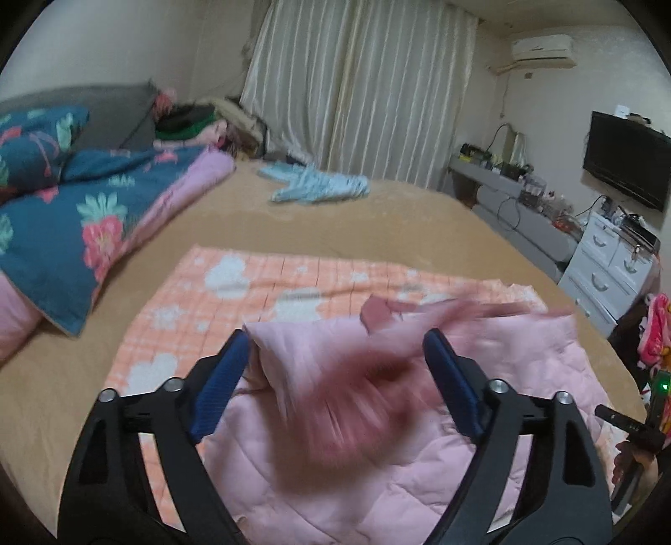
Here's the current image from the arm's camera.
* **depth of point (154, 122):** 1.31 m.
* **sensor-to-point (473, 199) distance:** 2.31 m.
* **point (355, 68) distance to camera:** 1.95 m.
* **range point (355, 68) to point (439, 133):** 1.12 m.
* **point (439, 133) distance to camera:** 2.34 m.
